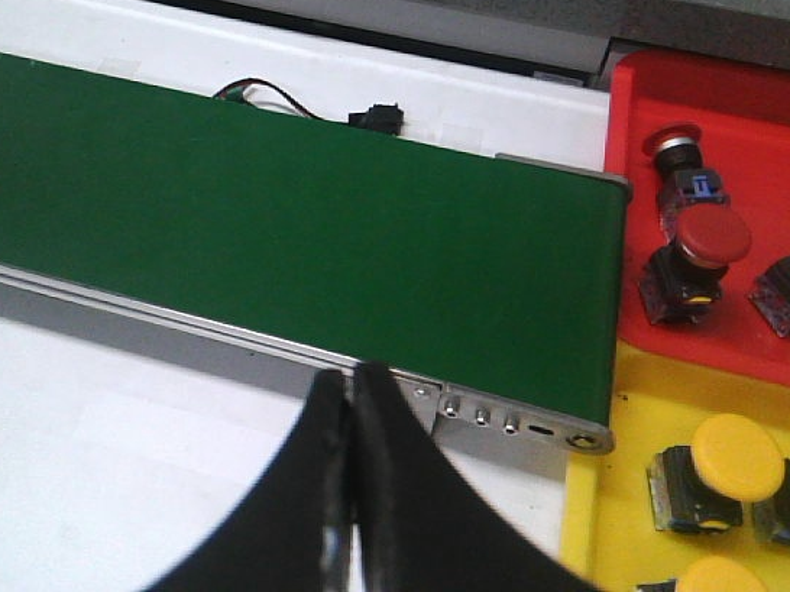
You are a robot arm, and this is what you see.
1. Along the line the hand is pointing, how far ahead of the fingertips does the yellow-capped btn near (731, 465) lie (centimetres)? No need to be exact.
16 centimetres
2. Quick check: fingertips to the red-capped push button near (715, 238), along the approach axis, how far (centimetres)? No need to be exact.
26 centimetres
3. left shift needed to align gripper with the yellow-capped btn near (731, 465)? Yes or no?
No
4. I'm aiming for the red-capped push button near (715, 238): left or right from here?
Right
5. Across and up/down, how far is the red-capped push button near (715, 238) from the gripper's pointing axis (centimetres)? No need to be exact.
19 centimetres to the right, then 7 centimetres down
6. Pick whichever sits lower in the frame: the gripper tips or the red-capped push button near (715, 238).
The gripper tips
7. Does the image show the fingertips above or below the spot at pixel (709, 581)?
Above
